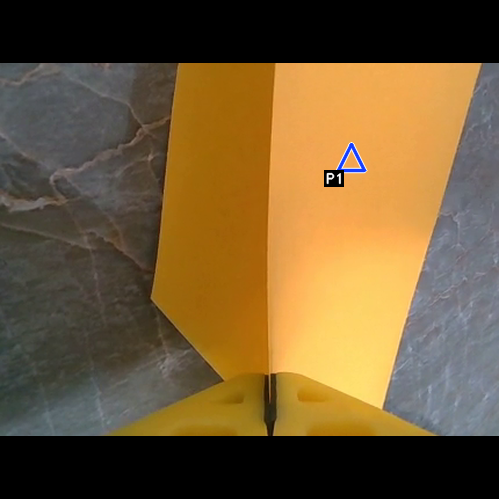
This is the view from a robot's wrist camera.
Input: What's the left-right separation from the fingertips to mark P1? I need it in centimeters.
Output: 2.1 cm to the right.
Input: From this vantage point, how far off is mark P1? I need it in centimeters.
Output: 11.7 cm.
